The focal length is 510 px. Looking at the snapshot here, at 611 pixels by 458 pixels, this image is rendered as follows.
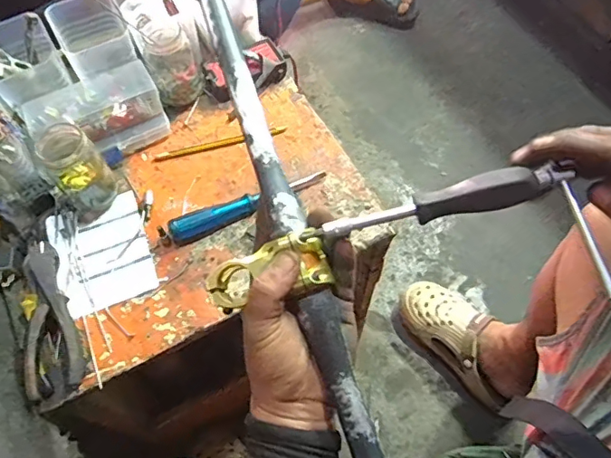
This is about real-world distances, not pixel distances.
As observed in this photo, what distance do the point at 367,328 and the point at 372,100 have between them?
603 mm

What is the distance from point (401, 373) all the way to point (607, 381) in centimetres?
53.0

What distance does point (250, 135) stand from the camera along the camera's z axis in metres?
0.410

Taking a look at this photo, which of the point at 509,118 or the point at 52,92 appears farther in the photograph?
the point at 509,118

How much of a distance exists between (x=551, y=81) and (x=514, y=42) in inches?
6.29

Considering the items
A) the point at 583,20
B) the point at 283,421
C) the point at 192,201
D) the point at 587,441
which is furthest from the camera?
the point at 583,20

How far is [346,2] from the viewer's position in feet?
4.810

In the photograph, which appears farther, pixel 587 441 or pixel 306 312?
pixel 587 441

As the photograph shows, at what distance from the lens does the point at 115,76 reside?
2.199 feet

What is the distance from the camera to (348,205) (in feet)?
2.079

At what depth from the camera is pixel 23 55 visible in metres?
0.671

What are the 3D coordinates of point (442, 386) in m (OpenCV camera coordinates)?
(0.266, 0.306, 1.000)

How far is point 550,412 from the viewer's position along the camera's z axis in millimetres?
528

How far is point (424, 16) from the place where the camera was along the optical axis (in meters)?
1.458

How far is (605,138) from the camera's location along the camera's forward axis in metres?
0.336

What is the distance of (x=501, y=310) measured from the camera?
3.510 feet

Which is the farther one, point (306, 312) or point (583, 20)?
point (583, 20)

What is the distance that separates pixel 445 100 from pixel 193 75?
2.770 feet

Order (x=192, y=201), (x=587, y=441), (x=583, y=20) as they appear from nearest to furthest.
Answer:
(x=587, y=441) → (x=192, y=201) → (x=583, y=20)

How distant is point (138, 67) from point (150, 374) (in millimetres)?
490

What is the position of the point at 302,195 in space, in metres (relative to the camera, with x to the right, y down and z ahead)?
(-0.004, -0.042, 0.644)

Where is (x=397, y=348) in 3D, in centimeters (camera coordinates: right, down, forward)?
(18.5, 24.1, 102.8)

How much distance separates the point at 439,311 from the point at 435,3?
0.996 meters
